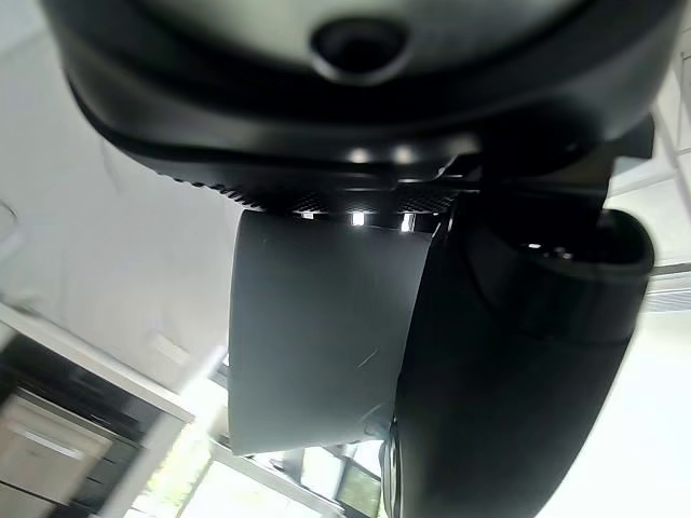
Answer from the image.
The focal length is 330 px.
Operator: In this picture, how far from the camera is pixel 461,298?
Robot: 6.6 cm.
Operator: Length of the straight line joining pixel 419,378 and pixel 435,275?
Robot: 2.8 cm.
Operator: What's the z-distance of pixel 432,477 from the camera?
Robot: 8.2 cm.
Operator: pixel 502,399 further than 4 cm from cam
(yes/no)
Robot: Yes.
